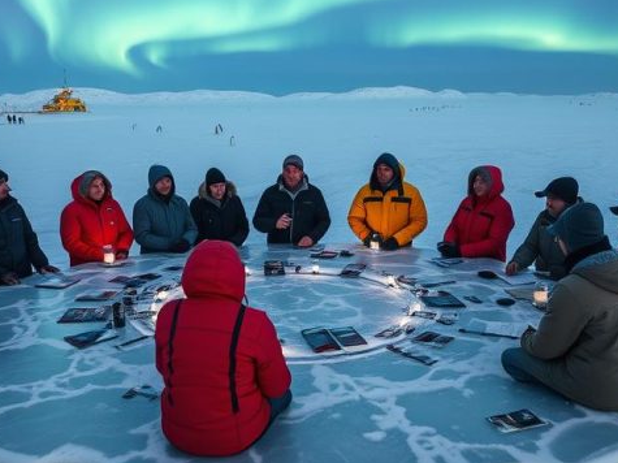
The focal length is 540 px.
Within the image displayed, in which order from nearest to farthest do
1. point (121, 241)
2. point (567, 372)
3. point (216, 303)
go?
point (216, 303) → point (567, 372) → point (121, 241)

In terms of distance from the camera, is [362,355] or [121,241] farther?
[121,241]

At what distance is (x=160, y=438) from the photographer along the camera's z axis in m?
3.01

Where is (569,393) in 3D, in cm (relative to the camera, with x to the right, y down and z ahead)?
(157, 98, 326)

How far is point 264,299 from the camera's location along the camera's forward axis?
513 centimetres

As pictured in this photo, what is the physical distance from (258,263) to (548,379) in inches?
144

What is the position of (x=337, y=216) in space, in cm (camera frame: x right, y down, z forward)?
(65, -33, 1231)

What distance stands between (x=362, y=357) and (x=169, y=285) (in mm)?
2354

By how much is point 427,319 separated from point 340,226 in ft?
22.5

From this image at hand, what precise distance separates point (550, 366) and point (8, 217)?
540 centimetres

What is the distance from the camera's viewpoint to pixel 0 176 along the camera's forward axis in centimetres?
568

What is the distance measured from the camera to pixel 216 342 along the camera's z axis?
2646mm

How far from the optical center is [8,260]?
19.0ft

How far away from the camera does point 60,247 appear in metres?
9.68

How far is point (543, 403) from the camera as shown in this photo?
10.8ft

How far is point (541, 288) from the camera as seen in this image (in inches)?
206

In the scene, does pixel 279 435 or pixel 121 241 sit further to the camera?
pixel 121 241

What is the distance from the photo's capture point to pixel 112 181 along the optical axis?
16310mm

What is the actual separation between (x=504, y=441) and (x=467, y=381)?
62cm

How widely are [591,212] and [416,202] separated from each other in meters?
3.24

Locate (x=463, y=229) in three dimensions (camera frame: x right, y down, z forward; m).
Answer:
(1.91, -0.02, 6.65)

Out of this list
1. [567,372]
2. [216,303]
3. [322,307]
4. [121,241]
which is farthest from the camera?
[121,241]

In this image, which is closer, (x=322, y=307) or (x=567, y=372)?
(x=567, y=372)
